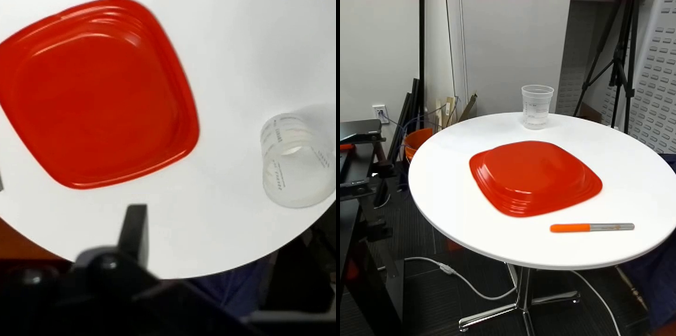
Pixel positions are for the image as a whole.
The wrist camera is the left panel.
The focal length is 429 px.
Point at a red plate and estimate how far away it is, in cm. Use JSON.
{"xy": [96, 95], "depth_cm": 57.5}
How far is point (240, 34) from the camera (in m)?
0.546
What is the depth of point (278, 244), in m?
0.735
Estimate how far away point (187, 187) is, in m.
0.680
